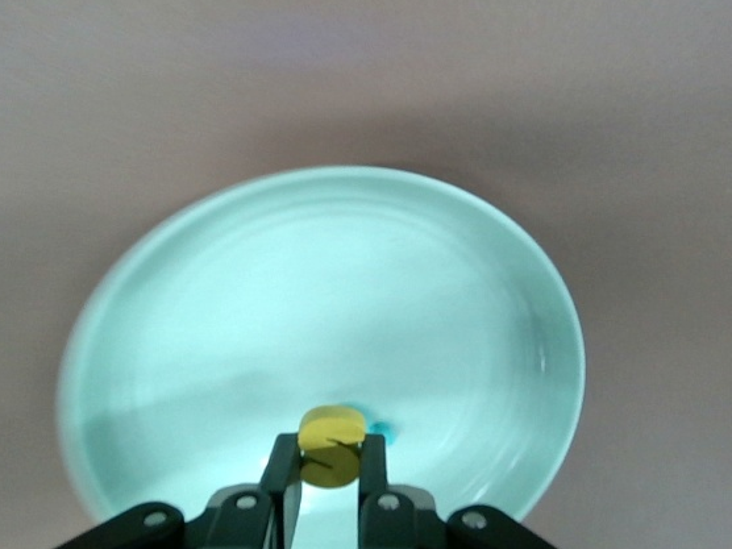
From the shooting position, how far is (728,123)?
20.2 cm

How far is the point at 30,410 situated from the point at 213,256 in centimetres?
10.4

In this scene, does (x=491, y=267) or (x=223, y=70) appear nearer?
(x=223, y=70)

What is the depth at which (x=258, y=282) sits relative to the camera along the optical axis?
19.1 centimetres

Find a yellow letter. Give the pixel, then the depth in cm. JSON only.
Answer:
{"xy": [332, 441], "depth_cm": 14.9}

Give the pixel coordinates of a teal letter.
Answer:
[379,429]

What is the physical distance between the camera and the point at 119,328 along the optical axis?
179 mm

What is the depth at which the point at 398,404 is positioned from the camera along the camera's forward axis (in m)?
0.219

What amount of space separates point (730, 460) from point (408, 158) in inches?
9.32

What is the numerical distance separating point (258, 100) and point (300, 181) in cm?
3.4

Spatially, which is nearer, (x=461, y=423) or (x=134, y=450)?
(x=134, y=450)

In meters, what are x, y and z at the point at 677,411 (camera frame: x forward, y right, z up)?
(0.247, 0.153, -0.067)

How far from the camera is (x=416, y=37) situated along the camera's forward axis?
176mm

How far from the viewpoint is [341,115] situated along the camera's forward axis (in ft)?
0.594

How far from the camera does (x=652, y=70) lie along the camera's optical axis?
19.1 cm

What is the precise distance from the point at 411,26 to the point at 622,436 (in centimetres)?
21.2

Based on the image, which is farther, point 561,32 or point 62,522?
point 62,522

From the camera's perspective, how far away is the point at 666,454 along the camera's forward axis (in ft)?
0.841

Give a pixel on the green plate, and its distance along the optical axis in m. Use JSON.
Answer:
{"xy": [337, 292], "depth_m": 0.197}

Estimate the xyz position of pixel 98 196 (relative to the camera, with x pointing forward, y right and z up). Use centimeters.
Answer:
(17.9, -9.5, 2.7)
